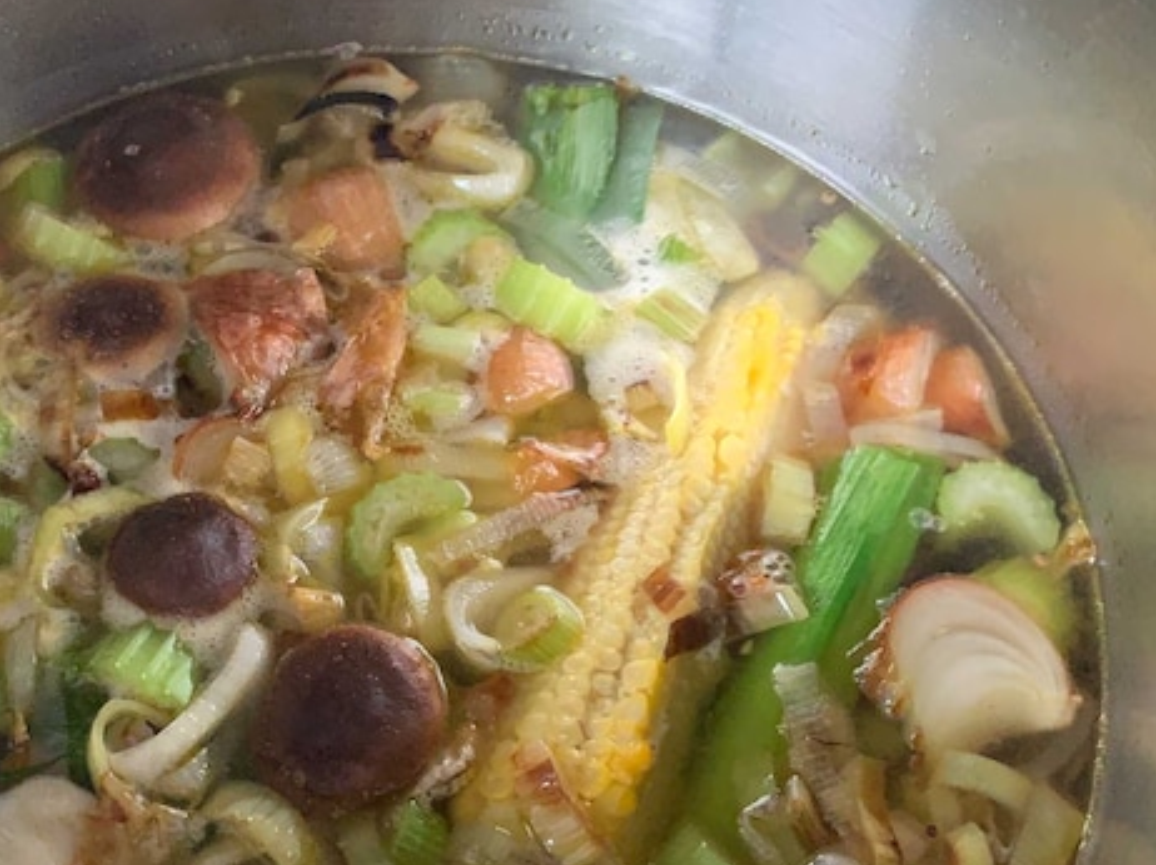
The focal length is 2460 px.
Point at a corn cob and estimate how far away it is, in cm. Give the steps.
Position in the image: (659, 551)
Edge pixels: (499, 816), (789, 286)
Span in pixels = √((789 − 499)² + (816 − 286)²) = 604 px
True span ≈ 10.3 cm
Distance from the camera = focal length × true span ÷ span in pixels = 2460 × 10.3 ÷ 604 = 42.0 cm
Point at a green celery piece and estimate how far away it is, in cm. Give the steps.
Position in the image: (829, 636)
Edge pixels: (699, 826), (909, 451)
Span in pixels = √((909 − 699)² + (826 − 451)²) = 430 px
True span ≈ 7.3 cm
Distance from the camera = focal length × true span ÷ span in pixels = 2460 × 7.3 ÷ 430 = 41.8 cm
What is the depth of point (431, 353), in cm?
45.3
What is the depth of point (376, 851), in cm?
39.4
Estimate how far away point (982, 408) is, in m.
0.452
